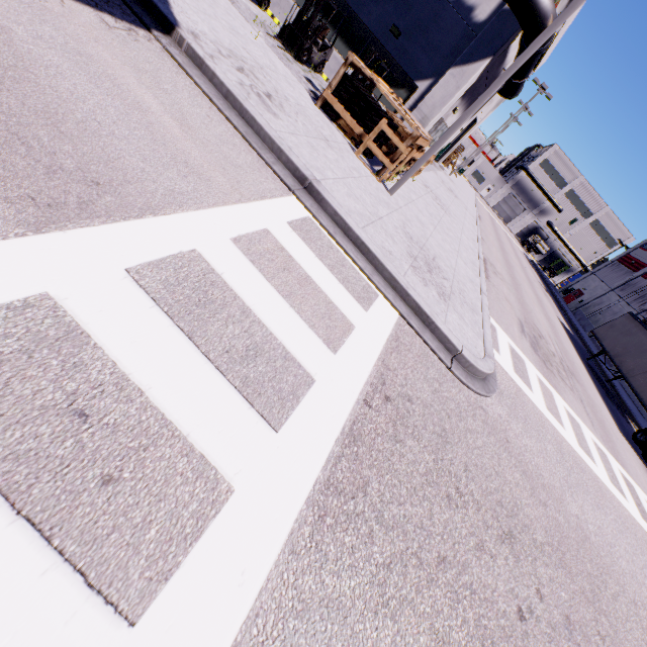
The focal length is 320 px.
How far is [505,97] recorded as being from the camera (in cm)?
2108

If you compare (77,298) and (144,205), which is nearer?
(77,298)

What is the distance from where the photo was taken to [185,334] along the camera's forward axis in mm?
2727

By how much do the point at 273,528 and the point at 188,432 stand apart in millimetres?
916

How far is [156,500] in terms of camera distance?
1.95 m

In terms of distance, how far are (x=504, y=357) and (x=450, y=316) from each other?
3375 millimetres

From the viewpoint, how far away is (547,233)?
229ft

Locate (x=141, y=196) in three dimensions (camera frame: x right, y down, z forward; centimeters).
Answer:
(-185, -129, 328)

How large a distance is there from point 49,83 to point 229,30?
22.6 ft

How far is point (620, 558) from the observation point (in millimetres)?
6344

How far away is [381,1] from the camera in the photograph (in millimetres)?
13453

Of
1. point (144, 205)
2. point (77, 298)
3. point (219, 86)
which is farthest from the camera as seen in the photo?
point (219, 86)

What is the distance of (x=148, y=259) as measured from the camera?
2904 millimetres

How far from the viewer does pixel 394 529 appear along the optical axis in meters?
3.04

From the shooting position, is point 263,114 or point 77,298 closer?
point 77,298

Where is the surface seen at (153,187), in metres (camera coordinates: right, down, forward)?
(-1.83, -1.46, 3.47)

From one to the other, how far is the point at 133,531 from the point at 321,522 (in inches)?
54.1

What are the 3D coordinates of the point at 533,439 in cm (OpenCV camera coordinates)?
(446, 246, 688)

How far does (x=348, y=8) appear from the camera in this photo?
46.2ft

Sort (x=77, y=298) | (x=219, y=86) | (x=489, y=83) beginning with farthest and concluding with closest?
(x=489, y=83) > (x=219, y=86) > (x=77, y=298)

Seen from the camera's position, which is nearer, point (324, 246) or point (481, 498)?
point (481, 498)

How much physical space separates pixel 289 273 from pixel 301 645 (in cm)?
352

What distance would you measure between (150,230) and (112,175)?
0.71m
